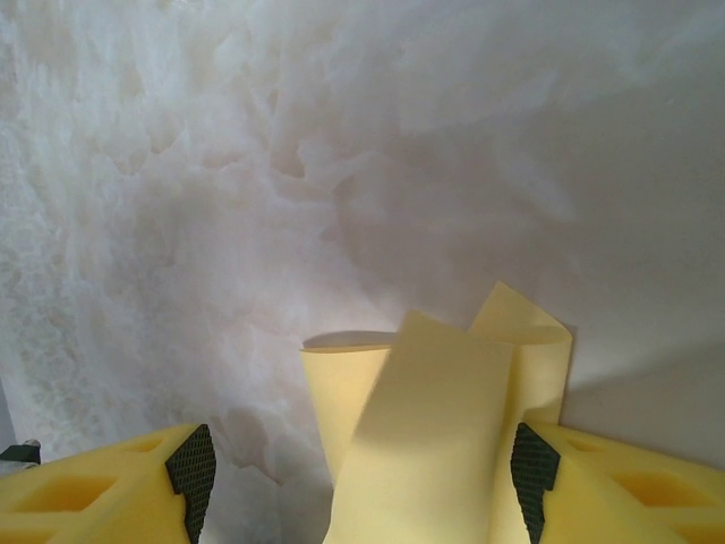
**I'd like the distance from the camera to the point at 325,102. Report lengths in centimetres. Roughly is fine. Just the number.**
11

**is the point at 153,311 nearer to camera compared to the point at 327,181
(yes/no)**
No.

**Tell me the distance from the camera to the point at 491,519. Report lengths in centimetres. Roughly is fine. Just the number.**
10

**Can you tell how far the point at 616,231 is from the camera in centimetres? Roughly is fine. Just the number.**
7

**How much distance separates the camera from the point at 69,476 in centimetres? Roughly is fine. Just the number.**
7

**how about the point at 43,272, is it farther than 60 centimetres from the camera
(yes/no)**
No.

